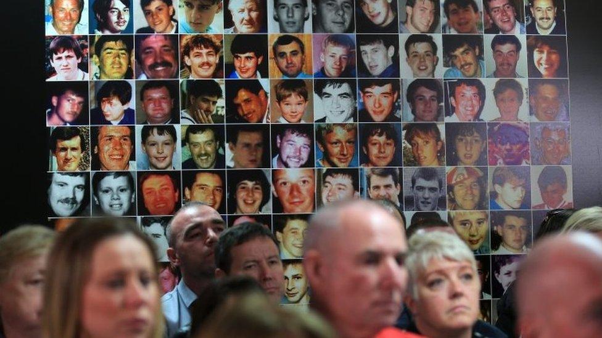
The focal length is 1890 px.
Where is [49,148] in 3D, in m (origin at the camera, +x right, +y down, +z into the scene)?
(-1.40, -0.11, 10.55)

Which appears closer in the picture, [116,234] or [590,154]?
[116,234]

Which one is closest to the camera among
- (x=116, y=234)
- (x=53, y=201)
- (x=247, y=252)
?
(x=116, y=234)

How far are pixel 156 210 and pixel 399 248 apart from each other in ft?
17.5

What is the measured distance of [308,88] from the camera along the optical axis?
10.9 m

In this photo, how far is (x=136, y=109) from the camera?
10656 mm

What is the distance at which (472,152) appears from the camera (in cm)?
1116

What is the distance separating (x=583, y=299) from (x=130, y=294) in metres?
1.46

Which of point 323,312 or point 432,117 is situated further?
point 432,117

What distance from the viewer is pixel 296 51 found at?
1091 centimetres

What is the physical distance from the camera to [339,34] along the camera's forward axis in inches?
432

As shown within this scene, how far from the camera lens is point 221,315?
377 cm

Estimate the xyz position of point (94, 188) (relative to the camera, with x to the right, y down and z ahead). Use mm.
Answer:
(-1161, 111, 10586)

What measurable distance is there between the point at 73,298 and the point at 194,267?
13.3ft

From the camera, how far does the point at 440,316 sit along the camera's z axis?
632 centimetres

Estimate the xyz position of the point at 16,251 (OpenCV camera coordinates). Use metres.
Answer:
(-0.97, 0.28, 6.45)

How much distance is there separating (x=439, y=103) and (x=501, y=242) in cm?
92

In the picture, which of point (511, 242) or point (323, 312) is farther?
point (511, 242)

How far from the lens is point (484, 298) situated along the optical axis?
1117 cm

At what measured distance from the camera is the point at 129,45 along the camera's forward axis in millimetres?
10695

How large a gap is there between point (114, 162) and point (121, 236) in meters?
5.35

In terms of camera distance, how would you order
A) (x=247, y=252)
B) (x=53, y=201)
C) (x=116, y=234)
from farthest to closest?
(x=53, y=201)
(x=247, y=252)
(x=116, y=234)

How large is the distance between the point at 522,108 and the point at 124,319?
653 cm
